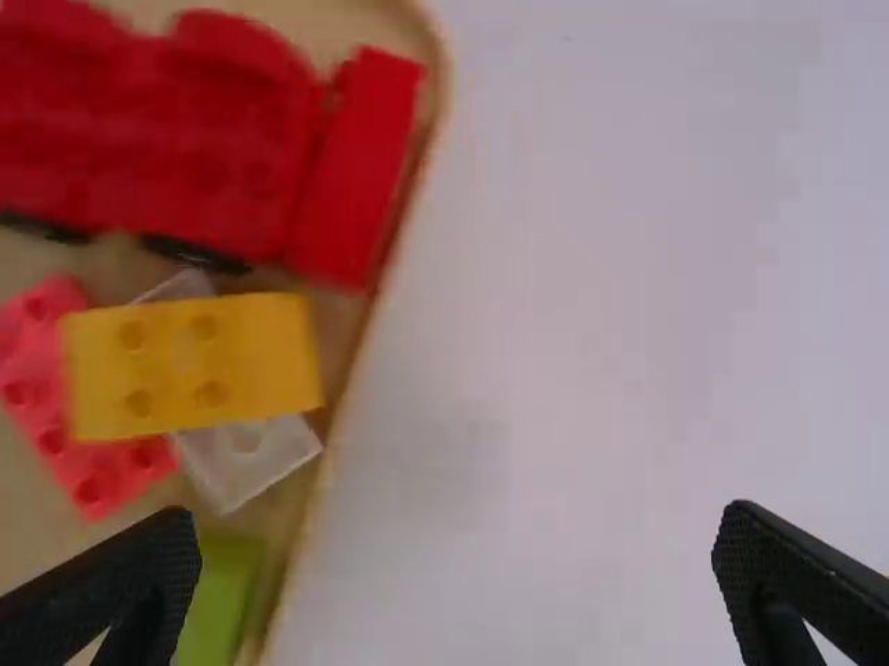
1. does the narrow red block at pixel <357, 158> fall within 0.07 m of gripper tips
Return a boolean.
False
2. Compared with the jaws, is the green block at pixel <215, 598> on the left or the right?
Left
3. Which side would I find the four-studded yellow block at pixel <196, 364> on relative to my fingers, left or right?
Left
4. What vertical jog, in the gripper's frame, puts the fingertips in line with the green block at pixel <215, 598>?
0.045 m down
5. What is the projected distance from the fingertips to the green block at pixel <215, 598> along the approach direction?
About 0.022 m
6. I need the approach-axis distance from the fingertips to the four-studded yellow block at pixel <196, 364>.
About 0.046 m
